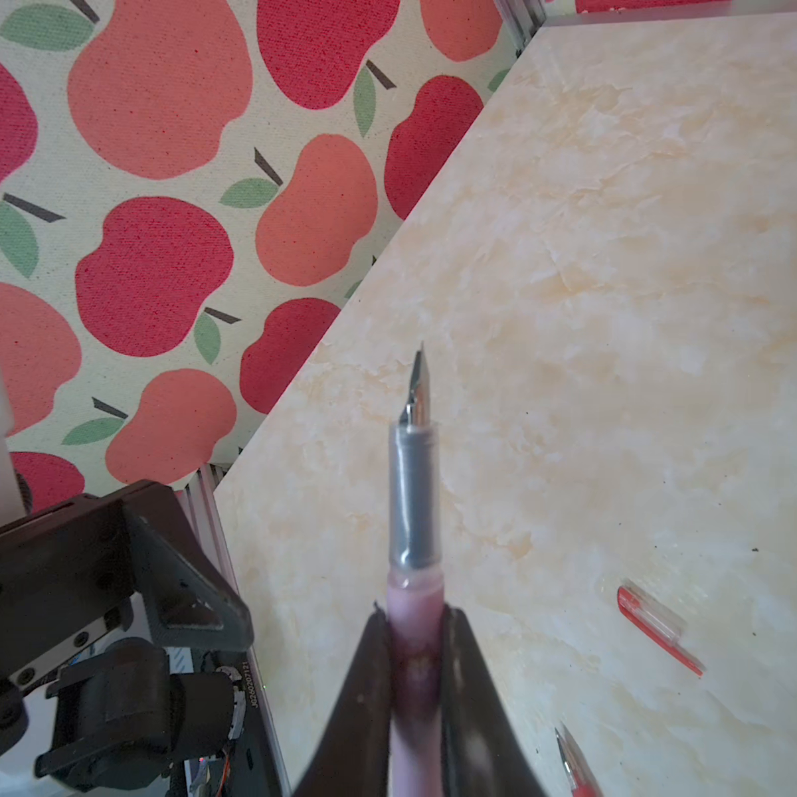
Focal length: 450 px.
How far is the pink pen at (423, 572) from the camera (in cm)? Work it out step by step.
Actual span ≈ 1.0 cm
Edges: (389, 572), (442, 572)
Span in pixels = 442 - 389 = 53 px
Distance from the camera = focal length · actual span / span in pixels = 450 · 1.0 / 53 = 8.5 cm
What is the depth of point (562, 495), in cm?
31.9
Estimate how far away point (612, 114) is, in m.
0.425
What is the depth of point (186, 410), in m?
0.605
